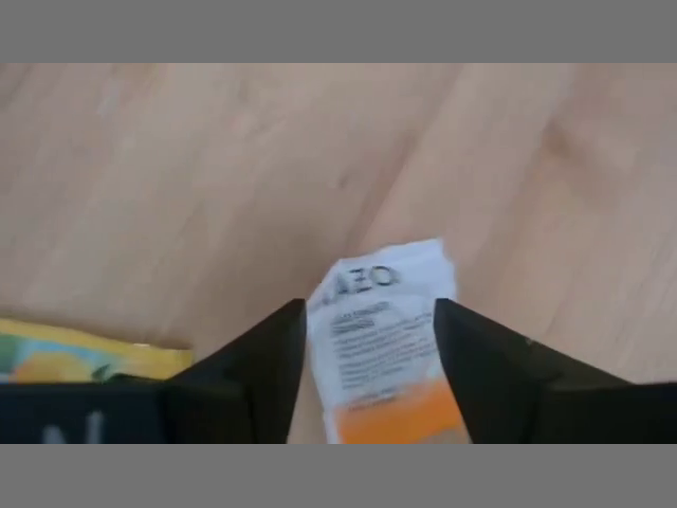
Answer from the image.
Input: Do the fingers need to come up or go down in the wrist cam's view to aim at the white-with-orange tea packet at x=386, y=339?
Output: Go down.
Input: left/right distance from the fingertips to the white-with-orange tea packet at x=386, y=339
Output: I'd say 8 millimetres to the right.
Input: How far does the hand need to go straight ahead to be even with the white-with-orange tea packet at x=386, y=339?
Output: 21 millimetres from the fingertips.
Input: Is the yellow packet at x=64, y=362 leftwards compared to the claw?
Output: Yes
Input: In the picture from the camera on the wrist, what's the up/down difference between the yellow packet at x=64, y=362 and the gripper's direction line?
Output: Approximately 19 millimetres down.
